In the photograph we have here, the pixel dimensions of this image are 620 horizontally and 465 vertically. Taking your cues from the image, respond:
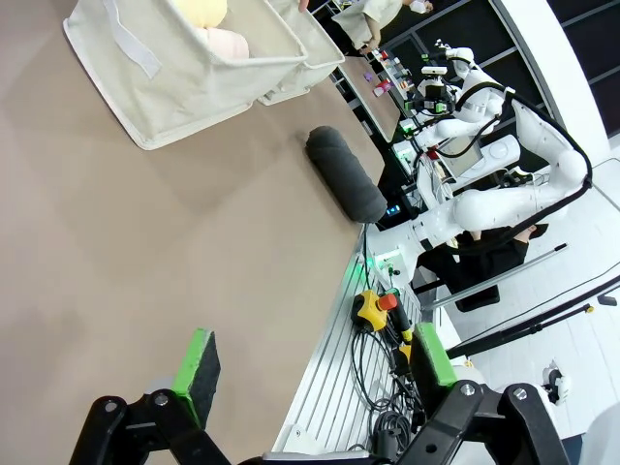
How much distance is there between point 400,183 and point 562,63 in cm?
317.0

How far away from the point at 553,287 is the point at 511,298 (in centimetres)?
42.6

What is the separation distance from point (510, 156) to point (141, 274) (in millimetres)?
4431

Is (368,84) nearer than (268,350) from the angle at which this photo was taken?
No

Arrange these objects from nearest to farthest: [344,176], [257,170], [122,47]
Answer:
[122,47] < [257,170] < [344,176]

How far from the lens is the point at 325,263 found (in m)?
0.550

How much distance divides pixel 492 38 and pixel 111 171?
4659mm

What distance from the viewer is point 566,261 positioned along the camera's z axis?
268.5cm

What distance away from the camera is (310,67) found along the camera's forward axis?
0.560 m

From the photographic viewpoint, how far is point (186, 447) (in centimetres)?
7.6

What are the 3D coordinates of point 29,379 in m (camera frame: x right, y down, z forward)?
(-0.188, 0.095, 0.167)

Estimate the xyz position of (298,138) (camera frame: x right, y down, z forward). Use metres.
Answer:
(-0.021, -0.195, 0.666)

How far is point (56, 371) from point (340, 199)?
57.0 centimetres

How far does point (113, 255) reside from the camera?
0.878 ft

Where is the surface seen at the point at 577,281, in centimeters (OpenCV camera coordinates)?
(234.8, 38.0, 242.3)

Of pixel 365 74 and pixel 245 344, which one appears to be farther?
pixel 365 74

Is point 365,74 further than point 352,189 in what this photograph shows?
Yes

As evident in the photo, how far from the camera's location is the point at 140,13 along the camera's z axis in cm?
26.3

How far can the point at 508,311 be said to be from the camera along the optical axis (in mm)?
2733

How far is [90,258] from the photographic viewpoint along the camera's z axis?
24.8 cm

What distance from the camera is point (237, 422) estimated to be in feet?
0.962

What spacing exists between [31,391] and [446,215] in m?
1.006

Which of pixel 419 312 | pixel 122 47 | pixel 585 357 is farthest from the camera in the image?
pixel 585 357
